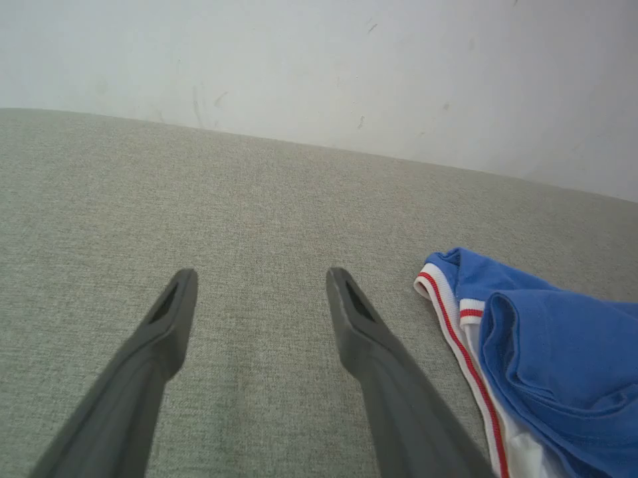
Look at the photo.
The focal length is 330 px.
Depth of point <220, 384> from the viewer in m?
0.149 m
Is point <62, 287> less than 0.1 m away from where the picture was taken?
no
Between point <577, 54> and point <395, 408>, what's closest to the camera?
point <395, 408>
